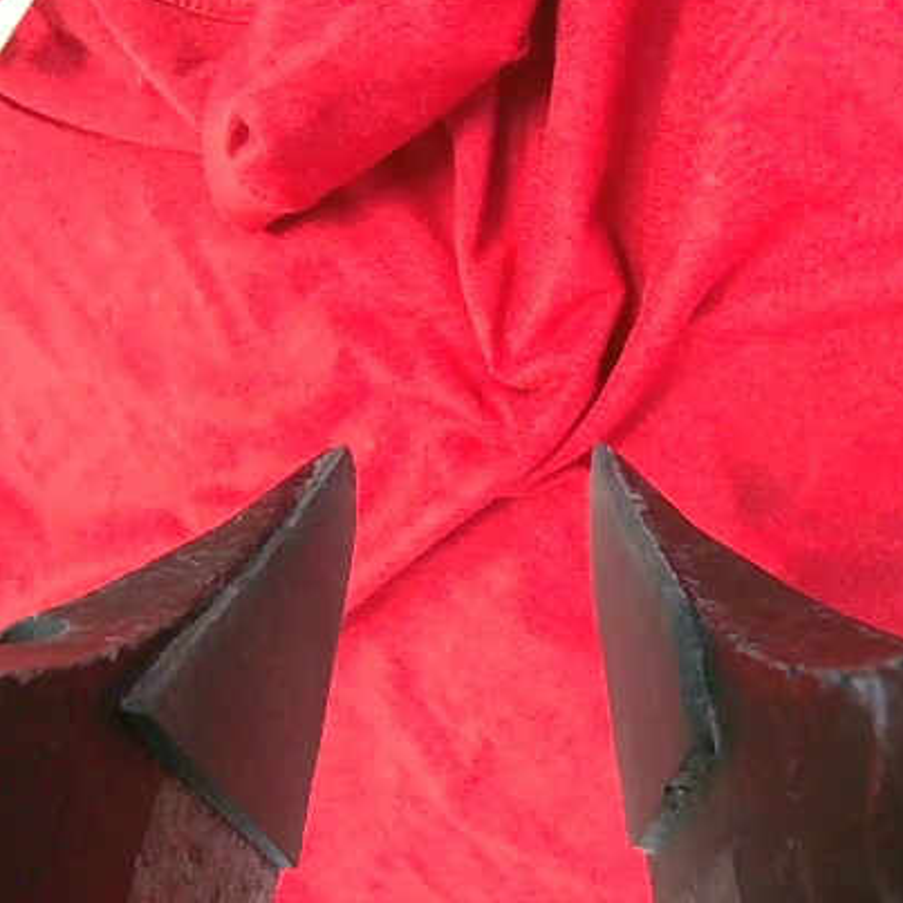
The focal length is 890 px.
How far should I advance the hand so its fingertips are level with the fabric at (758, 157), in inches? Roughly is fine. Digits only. 3
